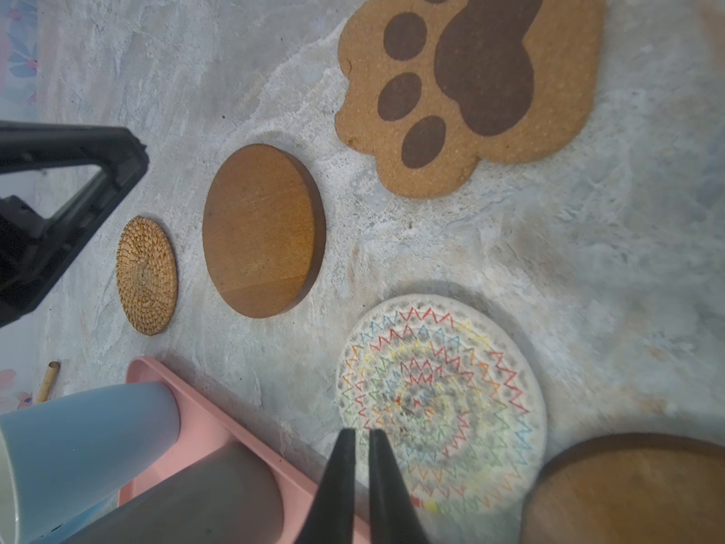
What's the camera's distance to the cream crochet coaster at (444, 400), in centimetres?

14.9 centimeters.

Please report the distance between the lens and the spot at (459, 134). [centimetres]

14.1 centimeters.

What's the camera-distance offset of the spot at (68, 90) beyond the spot at (632, 429), in centimetres?

25.5 centimeters.

Could you work out the distance between the cream crochet coaster at (444, 400) and the spot at (689, 526), in centimetres?

8.7 centimeters.

How far apart, point to point, are the spot at (344, 79) and the spot at (68, 90), in centimetres?

41.8 centimeters.

